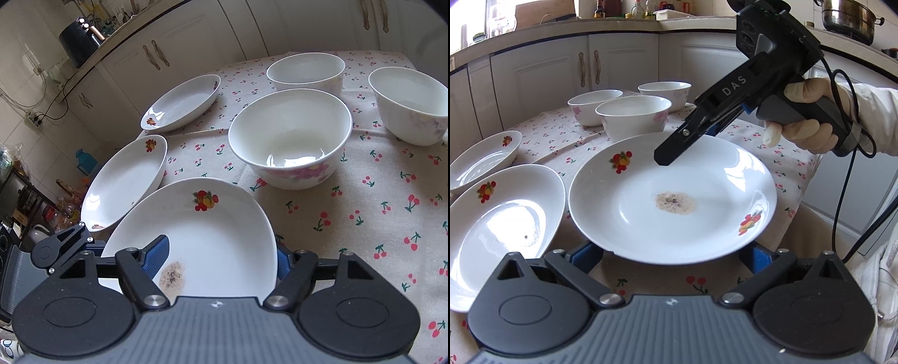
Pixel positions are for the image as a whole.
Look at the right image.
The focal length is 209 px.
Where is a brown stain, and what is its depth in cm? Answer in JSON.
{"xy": [674, 196], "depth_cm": 19.5}
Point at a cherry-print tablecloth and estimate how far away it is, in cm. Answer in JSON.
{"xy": [561, 137], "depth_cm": 33.5}
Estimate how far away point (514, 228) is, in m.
0.16
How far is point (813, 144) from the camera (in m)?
0.16
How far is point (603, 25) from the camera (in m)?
0.57
